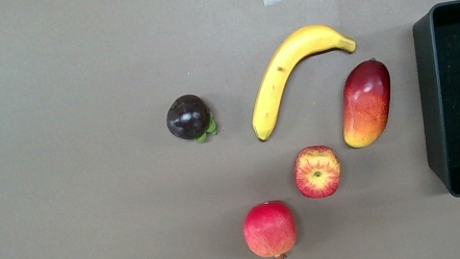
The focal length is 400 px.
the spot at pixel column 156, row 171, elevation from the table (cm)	0.0
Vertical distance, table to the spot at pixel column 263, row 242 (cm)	6.8
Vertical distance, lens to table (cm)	59.1
